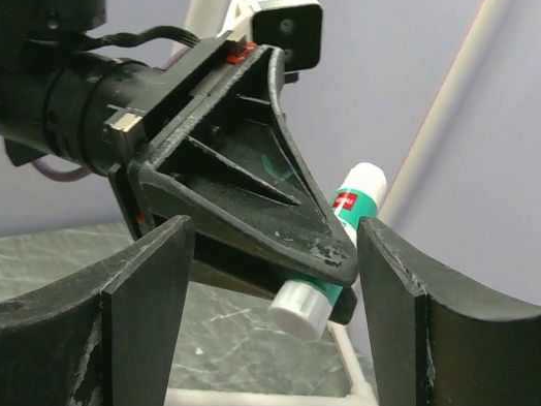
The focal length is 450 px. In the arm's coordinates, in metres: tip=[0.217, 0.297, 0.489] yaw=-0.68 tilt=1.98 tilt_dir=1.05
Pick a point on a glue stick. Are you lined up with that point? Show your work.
Glue stick: at (305, 302)
Where the gripper would land, going straight down: (268, 245)
Gap right in the picture ≈ 0.017 m
Gap up in the picture ≈ -0.012 m
Picture right, in the arm's axes = (cos(yaw), sin(yaw)) = (cos(-0.68), sin(-0.68)) = (0.778, -0.629)
Picture up, in the arm's axes = (-sin(yaw), cos(yaw)) = (0.629, 0.778)
Move = gap right · picture right + gap up · picture up = 0.017 · (0.778, -0.629) + (-0.012) · (0.629, 0.778) = (0.006, -0.020) m
Target = tip + move = (0.217, 0.297) + (0.006, -0.020) = (0.223, 0.277) m
Length of the move = √(0.006² + (-0.020)²) = 0.021 m
Lined up (within 0.02 m)? 0.021 ≥ 0.02, so no
